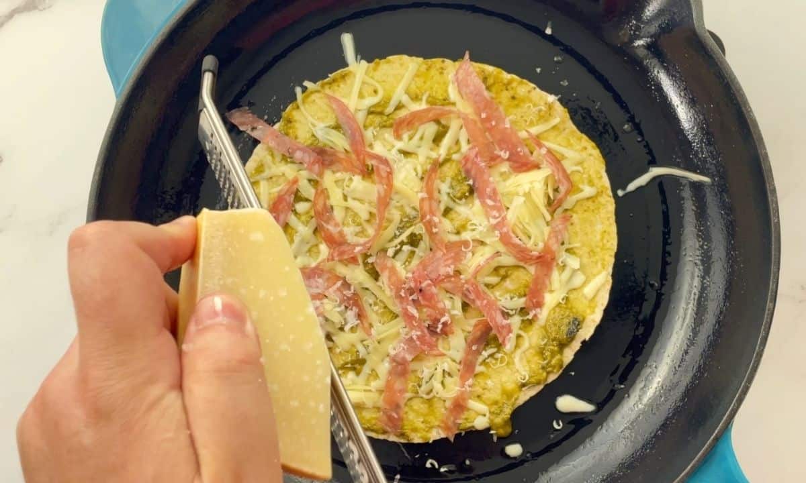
How wide is the tortilla from the gripper's point of view?
Answer: 6.9 inches.
How wide is the shredded white cheese at (661, 173) from the gripper's point of view?
Answer: 0.2 inches.
What is the length of the shredded white cheese at (661, 173) at its widest or tallest, whichever is longer?
Answer: 1.7 inches.
